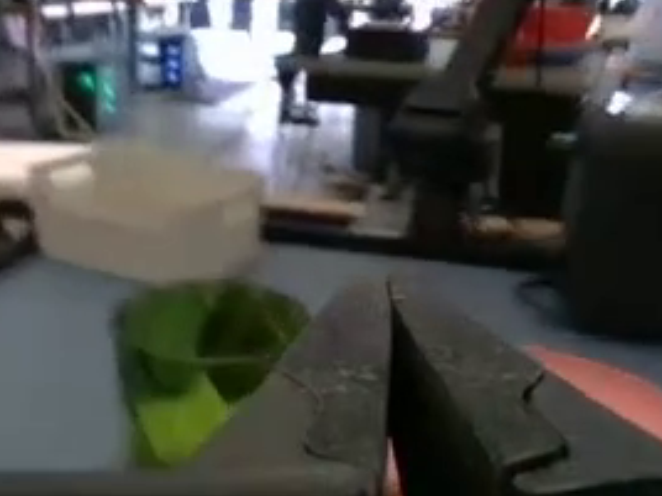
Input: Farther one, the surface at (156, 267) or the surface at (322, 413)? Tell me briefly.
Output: The surface at (156, 267) sits farther back.
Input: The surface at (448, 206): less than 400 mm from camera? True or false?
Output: false
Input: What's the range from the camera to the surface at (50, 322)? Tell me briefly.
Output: Close to 615 mm.
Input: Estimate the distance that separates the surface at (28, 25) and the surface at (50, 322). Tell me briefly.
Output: 4293 mm or so.
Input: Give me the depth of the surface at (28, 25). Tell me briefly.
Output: About 4411 mm.
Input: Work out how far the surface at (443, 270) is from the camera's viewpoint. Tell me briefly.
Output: Its depth is about 772 mm.
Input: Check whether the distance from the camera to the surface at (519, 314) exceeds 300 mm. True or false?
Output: true
